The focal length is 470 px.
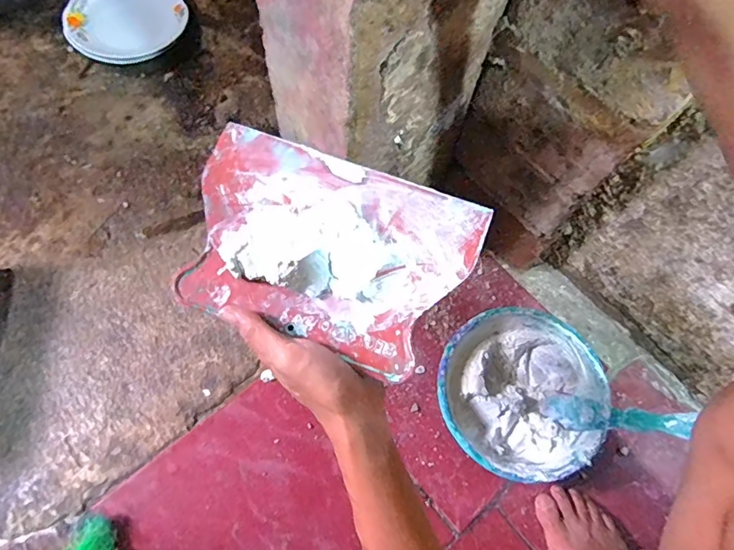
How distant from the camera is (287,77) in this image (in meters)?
0.460

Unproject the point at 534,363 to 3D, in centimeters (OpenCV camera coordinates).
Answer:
(22.4, 11.9, 63.6)

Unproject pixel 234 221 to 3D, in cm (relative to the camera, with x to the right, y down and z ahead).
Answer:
(-9.8, -3.9, 35.0)

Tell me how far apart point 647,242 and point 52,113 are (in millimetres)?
950

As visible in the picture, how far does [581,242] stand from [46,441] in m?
0.706

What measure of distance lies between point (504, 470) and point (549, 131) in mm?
371

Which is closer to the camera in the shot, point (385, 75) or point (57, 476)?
point (385, 75)

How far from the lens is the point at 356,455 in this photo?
0.309 metres

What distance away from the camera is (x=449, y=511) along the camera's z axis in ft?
1.854

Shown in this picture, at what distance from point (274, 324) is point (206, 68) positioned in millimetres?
745

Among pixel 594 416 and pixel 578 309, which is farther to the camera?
pixel 578 309

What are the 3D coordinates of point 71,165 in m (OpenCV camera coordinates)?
(-0.482, -0.179, 0.773)

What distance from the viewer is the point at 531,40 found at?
44.2 cm

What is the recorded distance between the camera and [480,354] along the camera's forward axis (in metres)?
0.600

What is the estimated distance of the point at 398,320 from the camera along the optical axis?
0.333 meters

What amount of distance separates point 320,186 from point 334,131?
128 mm

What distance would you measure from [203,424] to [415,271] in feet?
1.284

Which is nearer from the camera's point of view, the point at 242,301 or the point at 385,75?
the point at 242,301

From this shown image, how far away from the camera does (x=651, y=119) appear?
1.329ft

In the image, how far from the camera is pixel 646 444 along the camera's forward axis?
610 mm

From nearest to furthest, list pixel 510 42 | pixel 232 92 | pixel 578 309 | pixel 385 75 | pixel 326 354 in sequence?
pixel 326 354 < pixel 385 75 < pixel 510 42 < pixel 578 309 < pixel 232 92

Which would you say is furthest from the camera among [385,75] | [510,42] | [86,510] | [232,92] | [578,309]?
[232,92]

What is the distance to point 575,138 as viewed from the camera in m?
0.479
